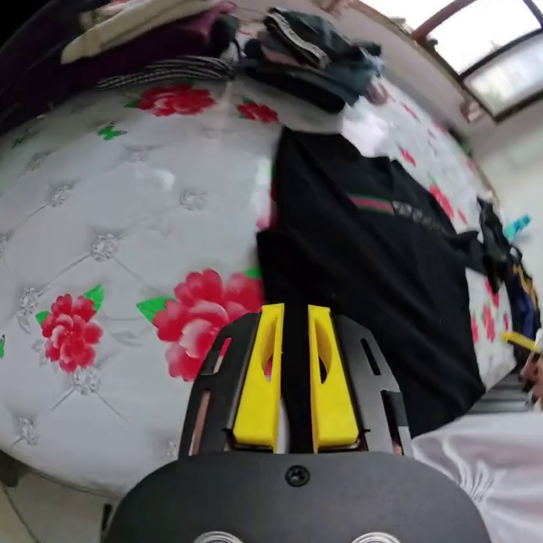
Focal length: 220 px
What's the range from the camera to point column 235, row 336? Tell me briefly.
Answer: The depth is 96 mm.
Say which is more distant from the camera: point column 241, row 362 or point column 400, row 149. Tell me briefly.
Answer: Point column 400, row 149, I'd say.
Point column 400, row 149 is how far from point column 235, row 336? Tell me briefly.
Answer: ~634 mm
